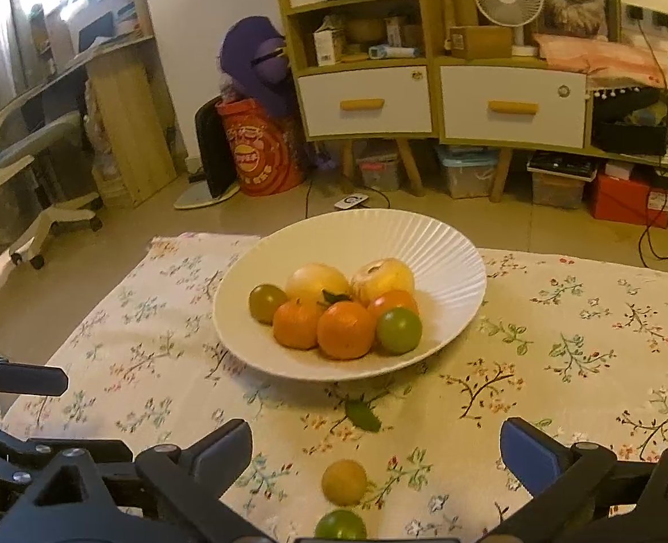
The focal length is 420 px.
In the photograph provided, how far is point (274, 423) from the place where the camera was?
271 mm

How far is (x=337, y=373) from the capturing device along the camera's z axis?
24.5cm

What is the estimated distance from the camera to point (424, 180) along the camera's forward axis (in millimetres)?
1226

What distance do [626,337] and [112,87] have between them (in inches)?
72.55

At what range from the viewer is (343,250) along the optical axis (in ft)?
1.272

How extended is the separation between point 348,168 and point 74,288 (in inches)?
38.71

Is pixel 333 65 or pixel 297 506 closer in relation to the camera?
pixel 297 506

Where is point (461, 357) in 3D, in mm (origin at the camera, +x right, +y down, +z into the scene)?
(88, 59, 280)

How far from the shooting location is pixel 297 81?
109.9cm

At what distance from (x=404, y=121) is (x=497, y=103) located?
0.248 m

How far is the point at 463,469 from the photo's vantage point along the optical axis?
20.9 centimetres

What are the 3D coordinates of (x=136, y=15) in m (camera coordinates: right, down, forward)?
(-0.869, -1.124, 1.437)

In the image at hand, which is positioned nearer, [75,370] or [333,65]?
[75,370]

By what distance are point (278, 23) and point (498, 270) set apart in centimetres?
124.2

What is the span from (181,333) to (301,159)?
3.777 feet

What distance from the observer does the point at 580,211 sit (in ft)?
3.300

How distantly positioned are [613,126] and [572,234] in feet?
0.972

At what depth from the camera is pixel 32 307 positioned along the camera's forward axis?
1.230m

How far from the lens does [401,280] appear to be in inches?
12.07

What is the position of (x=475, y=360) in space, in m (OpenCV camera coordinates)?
(0.097, 0.060, 0.275)

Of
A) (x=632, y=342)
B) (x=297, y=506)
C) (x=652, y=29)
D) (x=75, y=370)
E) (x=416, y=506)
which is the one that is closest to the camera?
(x=416, y=506)

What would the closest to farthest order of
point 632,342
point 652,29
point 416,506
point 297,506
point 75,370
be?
point 416,506
point 297,506
point 632,342
point 75,370
point 652,29

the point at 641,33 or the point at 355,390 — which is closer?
the point at 355,390
